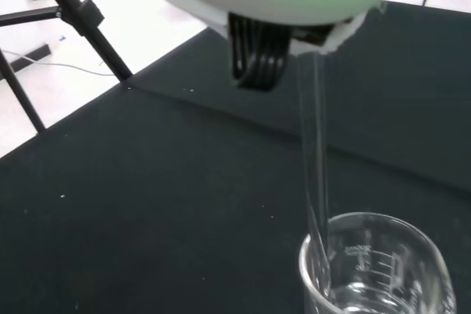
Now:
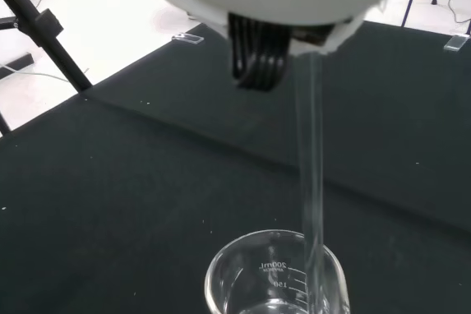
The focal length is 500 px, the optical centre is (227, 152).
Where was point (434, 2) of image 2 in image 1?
out of view
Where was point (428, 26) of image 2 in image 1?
[448, 8]
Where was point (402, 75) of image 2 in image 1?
[449, 57]
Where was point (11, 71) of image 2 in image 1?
[31, 62]
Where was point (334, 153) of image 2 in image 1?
[389, 137]
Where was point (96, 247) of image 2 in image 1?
[159, 234]
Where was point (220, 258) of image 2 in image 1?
[311, 242]
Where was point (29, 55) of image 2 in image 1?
[46, 46]
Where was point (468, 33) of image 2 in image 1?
out of view
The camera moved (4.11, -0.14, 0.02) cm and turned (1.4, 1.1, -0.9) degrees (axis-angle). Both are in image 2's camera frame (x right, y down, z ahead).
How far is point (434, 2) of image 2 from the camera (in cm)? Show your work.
Same point in image 1: out of view, so can't triangulate
Depth ≈ 255.0 cm
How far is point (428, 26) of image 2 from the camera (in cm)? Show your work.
Same point in image 1: (448, 8)
Lens distortion: small
With the camera's turn undone = (448, 8) rotated by (-1.4, -1.1, 0.9) degrees = (437, 26)
Shift in x = 437 - 428 = 9 px, too small to triangulate
Depth ≈ 234.5 cm
